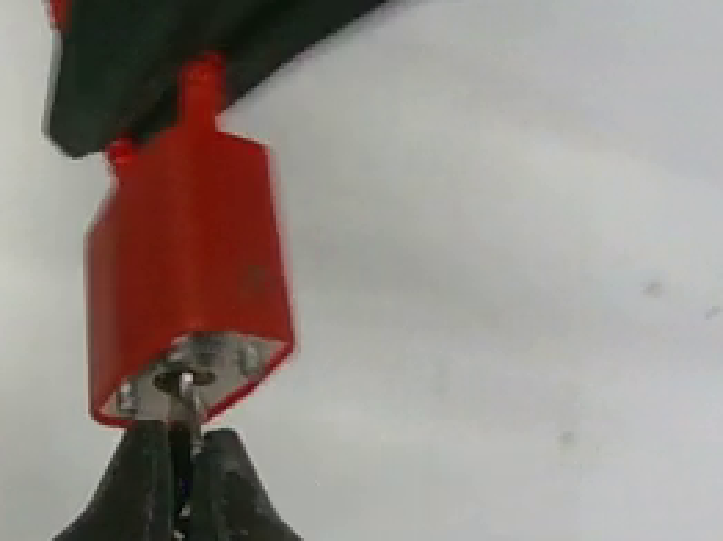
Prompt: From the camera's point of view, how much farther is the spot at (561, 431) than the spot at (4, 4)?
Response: How much farther the spot at (561, 431) is than the spot at (4, 4) from the camera: 52 millimeters.

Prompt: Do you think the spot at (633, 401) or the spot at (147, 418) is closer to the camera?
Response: In the comparison between the spot at (633, 401) and the spot at (147, 418), the closer to the camera is the spot at (147, 418).

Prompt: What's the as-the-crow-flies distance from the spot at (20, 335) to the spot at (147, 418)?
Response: Going straight from the spot at (20, 335) to the spot at (147, 418) covers 138 millimeters.

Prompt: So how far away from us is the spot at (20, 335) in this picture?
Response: The camera sees the spot at (20, 335) at a depth of 270 millimeters.

